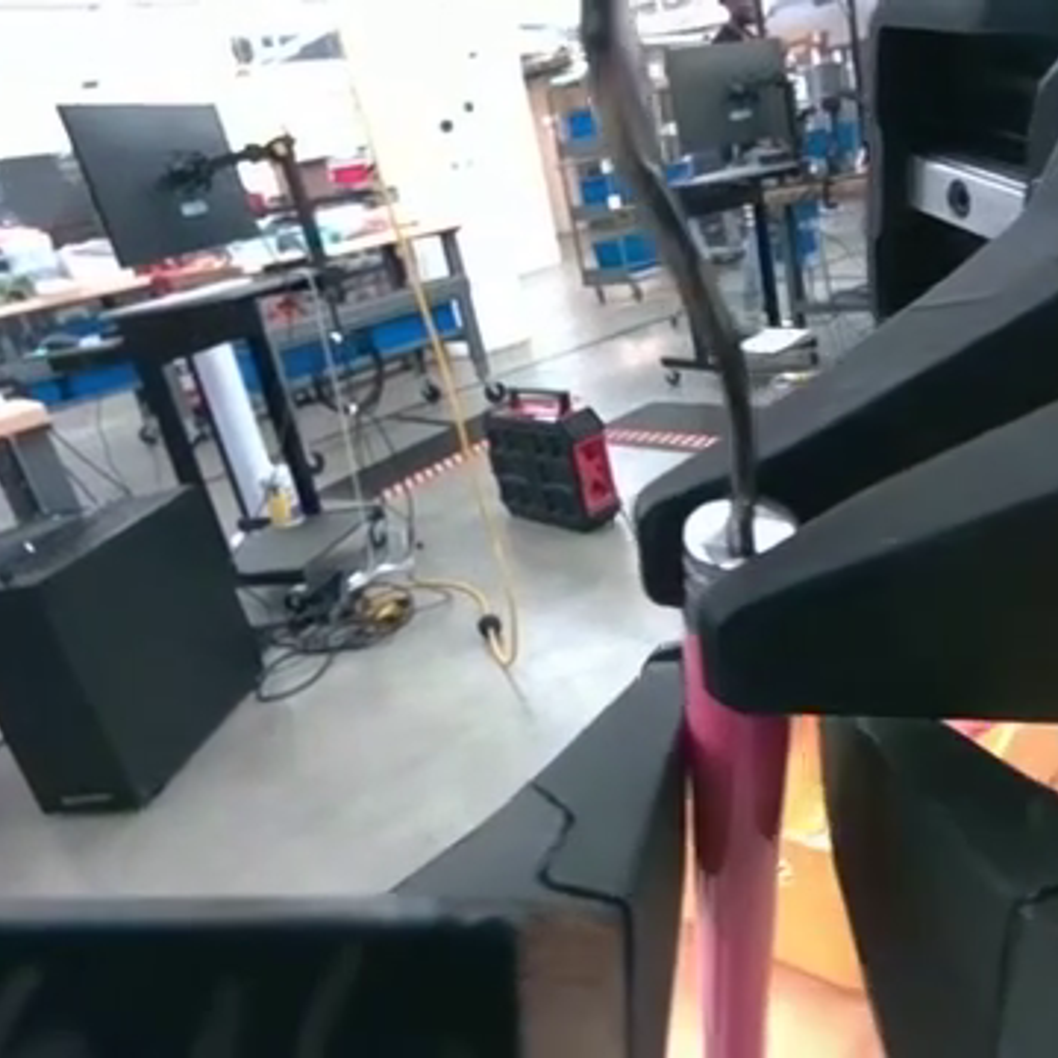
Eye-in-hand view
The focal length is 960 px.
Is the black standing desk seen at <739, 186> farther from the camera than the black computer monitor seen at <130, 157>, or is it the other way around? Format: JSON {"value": "black standing desk"}
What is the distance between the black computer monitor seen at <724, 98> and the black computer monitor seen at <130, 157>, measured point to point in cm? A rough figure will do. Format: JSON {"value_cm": 250}
